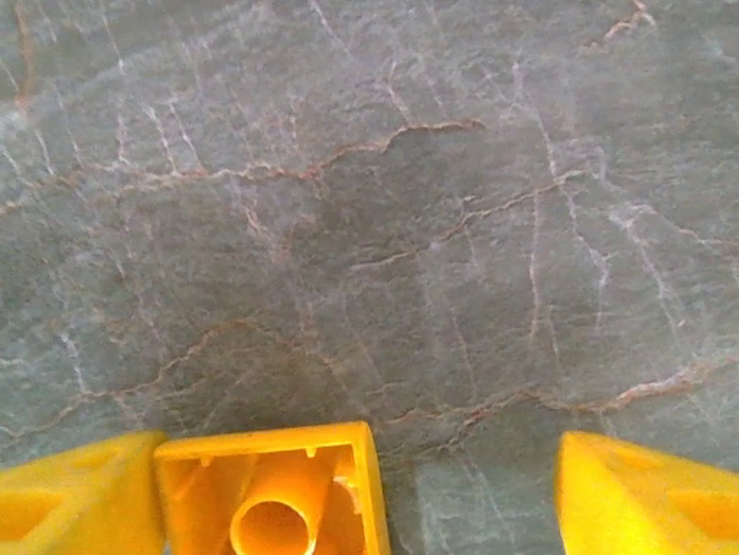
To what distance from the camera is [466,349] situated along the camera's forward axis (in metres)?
0.103

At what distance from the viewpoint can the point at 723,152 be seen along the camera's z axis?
0.312 feet

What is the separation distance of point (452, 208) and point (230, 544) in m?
0.073

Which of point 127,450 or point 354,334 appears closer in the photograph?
point 127,450

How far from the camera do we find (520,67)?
94 millimetres

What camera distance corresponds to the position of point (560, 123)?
9.6 cm

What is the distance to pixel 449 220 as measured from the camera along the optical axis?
0.099m

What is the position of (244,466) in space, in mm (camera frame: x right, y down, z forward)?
(-22, 33, 102)

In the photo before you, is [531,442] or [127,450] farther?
[531,442]

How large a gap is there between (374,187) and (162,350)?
50mm

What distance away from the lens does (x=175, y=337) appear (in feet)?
0.347

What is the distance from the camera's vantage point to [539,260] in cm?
10.0

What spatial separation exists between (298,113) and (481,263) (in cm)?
4.2

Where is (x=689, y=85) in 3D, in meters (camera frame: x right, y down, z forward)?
(0.054, -0.032, 0.094)

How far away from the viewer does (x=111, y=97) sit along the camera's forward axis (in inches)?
3.88

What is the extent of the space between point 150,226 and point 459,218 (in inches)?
2.20

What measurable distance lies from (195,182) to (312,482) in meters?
0.055

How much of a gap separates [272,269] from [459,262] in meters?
0.034

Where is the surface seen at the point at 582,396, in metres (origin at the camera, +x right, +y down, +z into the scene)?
(0.039, 0.022, 0.104)

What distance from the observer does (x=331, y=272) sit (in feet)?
0.335
